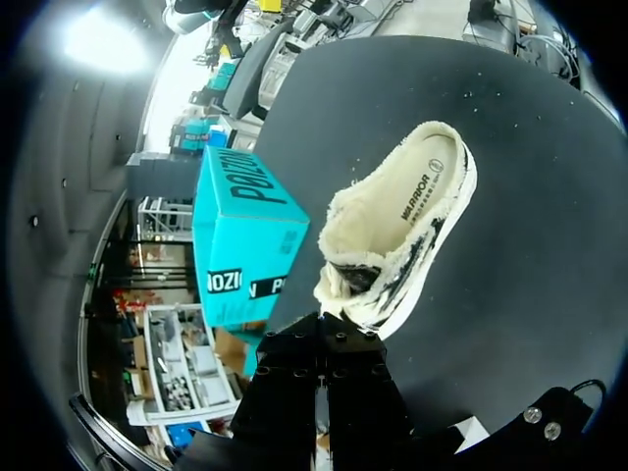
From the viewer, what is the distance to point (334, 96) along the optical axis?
1.037ft

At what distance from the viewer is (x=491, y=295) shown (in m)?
0.142

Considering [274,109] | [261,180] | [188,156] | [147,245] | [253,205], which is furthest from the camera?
[147,245]

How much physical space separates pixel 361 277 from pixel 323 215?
0.201m

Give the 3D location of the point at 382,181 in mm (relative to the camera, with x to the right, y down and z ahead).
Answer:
(54, -53, 171)

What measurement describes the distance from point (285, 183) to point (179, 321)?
2207mm

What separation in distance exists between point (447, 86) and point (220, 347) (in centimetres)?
191.8

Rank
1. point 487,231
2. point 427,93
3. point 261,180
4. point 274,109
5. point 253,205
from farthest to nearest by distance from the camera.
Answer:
point 274,109 → point 261,180 → point 253,205 → point 427,93 → point 487,231

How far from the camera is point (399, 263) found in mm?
127

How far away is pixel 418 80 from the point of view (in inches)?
7.45

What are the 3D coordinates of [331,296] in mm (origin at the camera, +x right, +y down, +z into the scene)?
(10, 52, 190)

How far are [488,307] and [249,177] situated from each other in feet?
1.475

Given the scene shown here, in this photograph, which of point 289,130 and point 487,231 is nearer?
point 487,231

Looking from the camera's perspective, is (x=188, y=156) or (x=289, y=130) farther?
(x=188, y=156)

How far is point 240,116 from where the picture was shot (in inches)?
38.24

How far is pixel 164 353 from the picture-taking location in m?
1.378

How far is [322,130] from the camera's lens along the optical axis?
0.340 meters

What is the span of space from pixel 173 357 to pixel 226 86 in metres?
3.071

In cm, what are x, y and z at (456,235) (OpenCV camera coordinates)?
(13.6, -0.5, 17.4)

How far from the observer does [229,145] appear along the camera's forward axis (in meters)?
1.091

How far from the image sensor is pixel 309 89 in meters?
0.379

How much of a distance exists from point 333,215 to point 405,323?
15.6cm

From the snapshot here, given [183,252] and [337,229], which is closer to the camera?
[337,229]
